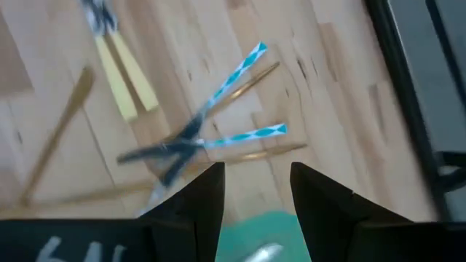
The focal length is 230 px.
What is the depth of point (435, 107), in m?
0.383
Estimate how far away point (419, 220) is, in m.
0.384
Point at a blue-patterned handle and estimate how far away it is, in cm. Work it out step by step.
Pixel: (275, 130)
Endpoints: (199, 145), (287, 128)
Size in the image = sqrt((287 - 199)^2 + (145 - 128)^2) = 90 px
Physical size ≈ 13.0 cm
Depth = focal length * physical size / size in the image = 230 * 13.0 / 90 = 33.2 cm
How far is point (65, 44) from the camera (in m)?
0.292
